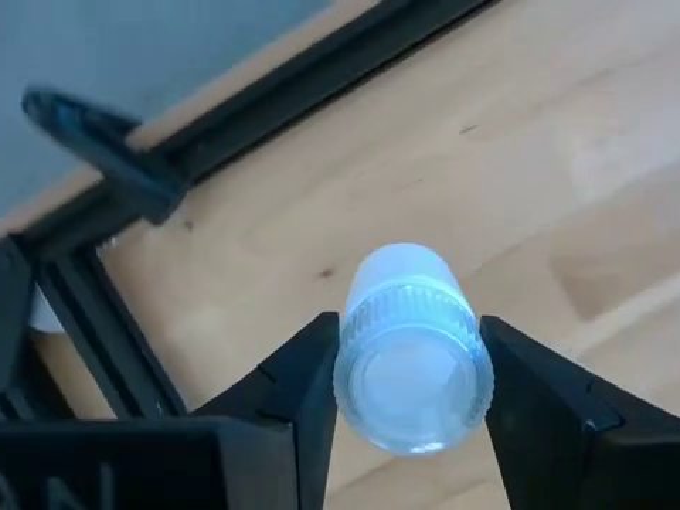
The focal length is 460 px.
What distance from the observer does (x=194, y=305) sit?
0.769ft

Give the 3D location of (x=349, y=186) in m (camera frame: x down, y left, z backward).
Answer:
(-0.032, -0.005, -0.218)

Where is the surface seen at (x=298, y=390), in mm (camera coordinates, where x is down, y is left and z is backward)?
(20, 6, -69)

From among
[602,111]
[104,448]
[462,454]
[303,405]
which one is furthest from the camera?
[462,454]

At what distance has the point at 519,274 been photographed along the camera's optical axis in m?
0.209

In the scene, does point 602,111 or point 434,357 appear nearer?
point 434,357

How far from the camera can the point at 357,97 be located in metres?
0.214

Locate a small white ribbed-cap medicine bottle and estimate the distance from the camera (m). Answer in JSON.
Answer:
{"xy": [410, 360], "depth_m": 0.083}

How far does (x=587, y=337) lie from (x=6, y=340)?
0.891ft

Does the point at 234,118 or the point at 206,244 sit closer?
the point at 234,118

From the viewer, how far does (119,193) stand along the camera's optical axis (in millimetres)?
206

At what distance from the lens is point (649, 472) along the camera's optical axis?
0.149 ft

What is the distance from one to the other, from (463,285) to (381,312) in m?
0.135

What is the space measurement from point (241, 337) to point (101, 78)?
15.1cm

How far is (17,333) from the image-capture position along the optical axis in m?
0.222

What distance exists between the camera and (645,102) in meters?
0.195

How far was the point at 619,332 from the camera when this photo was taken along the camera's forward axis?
20.4 cm

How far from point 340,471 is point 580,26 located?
0.239 metres
